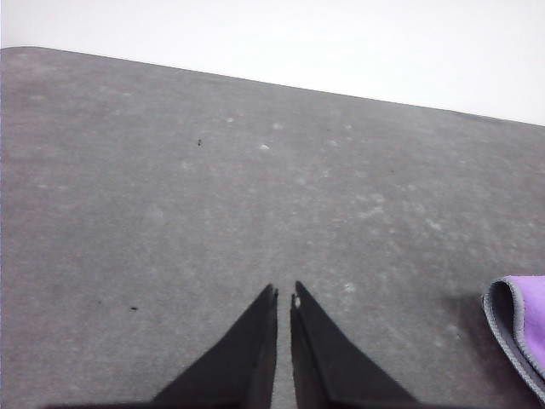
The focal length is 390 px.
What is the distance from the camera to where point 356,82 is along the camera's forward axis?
707mm

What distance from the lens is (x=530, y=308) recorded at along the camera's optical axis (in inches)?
10.21

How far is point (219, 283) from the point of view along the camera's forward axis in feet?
0.92

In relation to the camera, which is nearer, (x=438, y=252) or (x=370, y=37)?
(x=438, y=252)

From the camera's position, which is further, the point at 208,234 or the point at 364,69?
the point at 364,69

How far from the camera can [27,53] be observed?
624mm

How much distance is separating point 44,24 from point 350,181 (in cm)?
57.1

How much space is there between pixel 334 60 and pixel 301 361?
2.180ft

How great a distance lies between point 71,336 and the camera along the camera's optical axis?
0.23m

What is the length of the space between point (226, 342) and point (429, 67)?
2.366 feet

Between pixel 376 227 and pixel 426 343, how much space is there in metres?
0.13

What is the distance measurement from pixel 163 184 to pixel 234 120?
0.20 meters

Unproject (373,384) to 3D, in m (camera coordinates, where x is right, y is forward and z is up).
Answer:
(0.017, 0.074, -0.034)

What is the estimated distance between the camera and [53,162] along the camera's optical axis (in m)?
0.37

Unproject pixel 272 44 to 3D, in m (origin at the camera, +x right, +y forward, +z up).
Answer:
(-0.020, 0.667, 0.274)

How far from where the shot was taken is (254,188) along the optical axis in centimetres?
39.7

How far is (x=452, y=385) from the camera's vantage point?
9.53 inches

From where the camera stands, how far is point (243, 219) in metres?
0.35

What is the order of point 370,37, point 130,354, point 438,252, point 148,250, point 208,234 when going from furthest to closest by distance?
1. point 370,37
2. point 438,252
3. point 208,234
4. point 148,250
5. point 130,354

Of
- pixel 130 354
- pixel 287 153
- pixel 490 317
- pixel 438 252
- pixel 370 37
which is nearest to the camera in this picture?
pixel 130 354

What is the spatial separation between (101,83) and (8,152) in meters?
0.23

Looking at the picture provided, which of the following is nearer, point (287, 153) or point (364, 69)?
point (287, 153)

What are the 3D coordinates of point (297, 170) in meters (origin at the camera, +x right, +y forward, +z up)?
(0.016, 0.445, 0.038)
